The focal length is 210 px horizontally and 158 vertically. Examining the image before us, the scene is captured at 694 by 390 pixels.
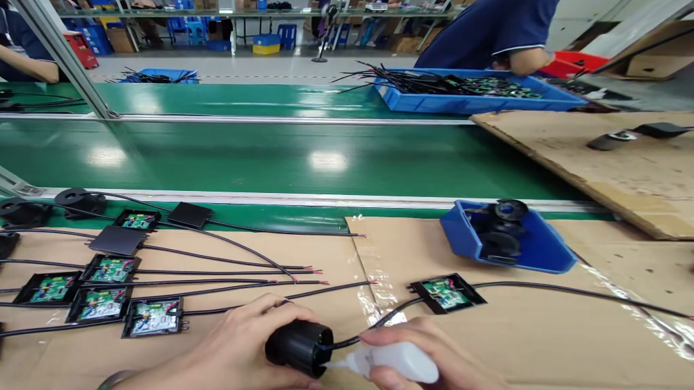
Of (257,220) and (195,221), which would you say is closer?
(195,221)

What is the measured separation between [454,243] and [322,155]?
36.0cm

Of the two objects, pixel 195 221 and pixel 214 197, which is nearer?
pixel 195 221

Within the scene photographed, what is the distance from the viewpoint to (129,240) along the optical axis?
0.755ft

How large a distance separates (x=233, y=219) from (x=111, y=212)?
252mm

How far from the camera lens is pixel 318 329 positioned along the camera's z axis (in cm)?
20.3

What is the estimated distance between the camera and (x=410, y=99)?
0.886m

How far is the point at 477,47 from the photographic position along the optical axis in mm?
1278

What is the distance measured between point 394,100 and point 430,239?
0.658 meters

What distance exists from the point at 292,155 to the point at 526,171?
0.597m

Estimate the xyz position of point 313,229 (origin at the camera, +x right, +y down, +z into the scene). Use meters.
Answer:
(-0.058, 0.083, 0.404)

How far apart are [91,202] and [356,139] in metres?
0.686

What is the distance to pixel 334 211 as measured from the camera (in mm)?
457

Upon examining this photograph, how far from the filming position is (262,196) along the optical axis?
0.425 meters

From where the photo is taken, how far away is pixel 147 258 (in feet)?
0.800

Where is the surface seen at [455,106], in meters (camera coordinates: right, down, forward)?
(0.317, -0.385, 0.953)

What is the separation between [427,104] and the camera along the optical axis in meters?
0.919

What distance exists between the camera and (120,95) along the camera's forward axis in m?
2.550

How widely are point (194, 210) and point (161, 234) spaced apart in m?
0.081

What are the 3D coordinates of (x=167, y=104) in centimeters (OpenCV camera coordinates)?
(-283.8, -208.5, 282.9)
